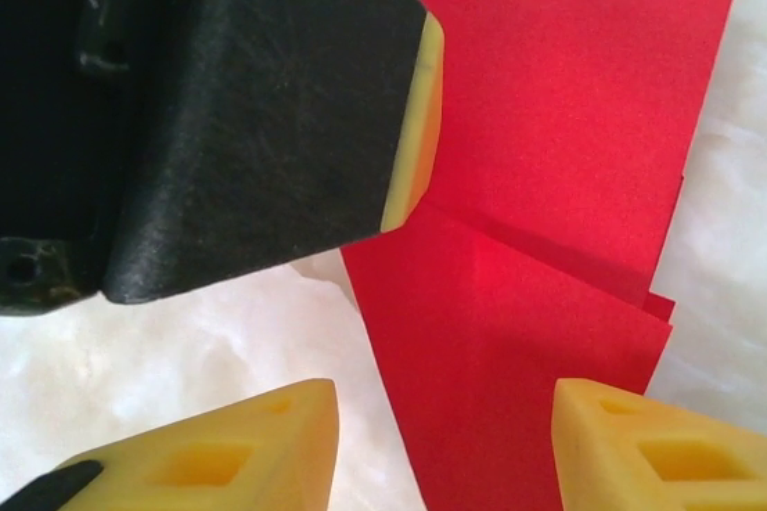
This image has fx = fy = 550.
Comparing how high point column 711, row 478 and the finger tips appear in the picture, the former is lower.
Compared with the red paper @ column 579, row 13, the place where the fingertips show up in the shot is lower.
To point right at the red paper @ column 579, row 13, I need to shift 39 millimeters to the right and 53 millimeters up.
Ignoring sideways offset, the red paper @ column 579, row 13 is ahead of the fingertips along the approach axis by 95 millimeters.
